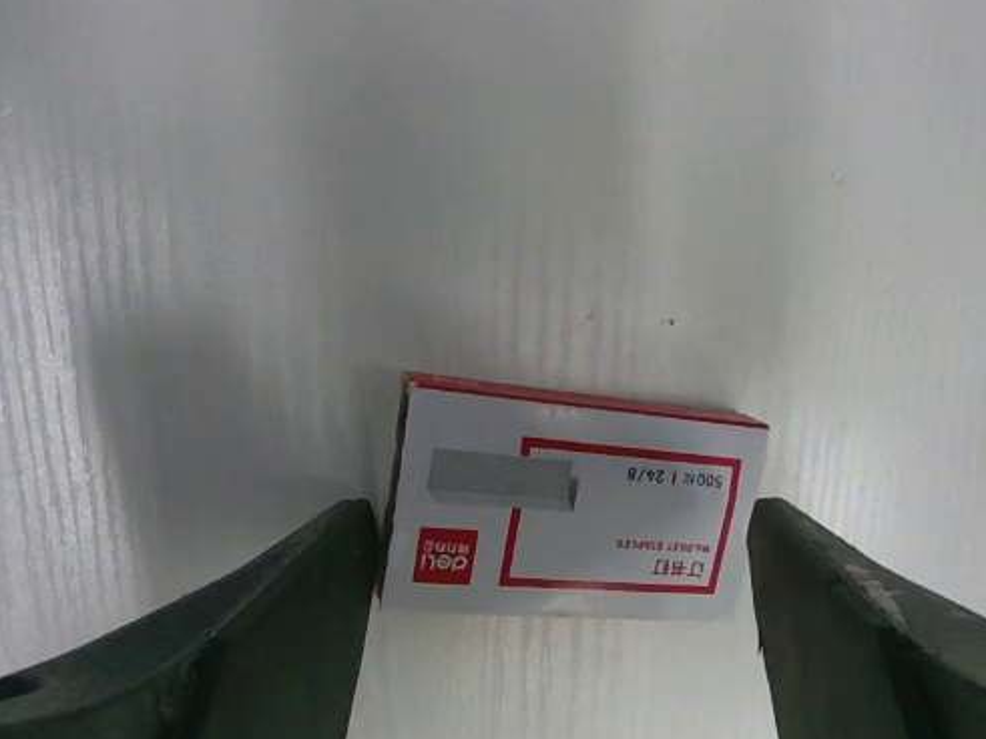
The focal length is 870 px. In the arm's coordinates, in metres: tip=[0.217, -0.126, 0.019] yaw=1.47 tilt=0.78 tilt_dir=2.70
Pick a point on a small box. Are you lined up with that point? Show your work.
Small box: pixel (573, 497)
Spot straight below the gripper: (554, 511)
Offset right in the picture ≈ 0.004 m
Offset up in the picture ≈ 0.002 m
Picture right, in the arm's axes = (cos(yaw), sin(yaw)) = (cos(1.47), sin(1.47)) = (0.101, 0.995)
Picture up, in the arm's axes = (-sin(yaw), cos(yaw)) = (-0.995, 0.101)
Move = offset right × picture right + offset up × picture up = 0.004 × (0.101, 0.995) + 0.002 × (-0.995, 0.101) = (-0.002, 0.004) m
New position = tip + move = (0.217, -0.126) + (-0.002, 0.004) = (0.215, -0.122) m
Distance to move = √((-0.002)² + 0.004²) = 0.004 m
Lined up (within 0.02 m)? 0.004 < 0.02, so yes
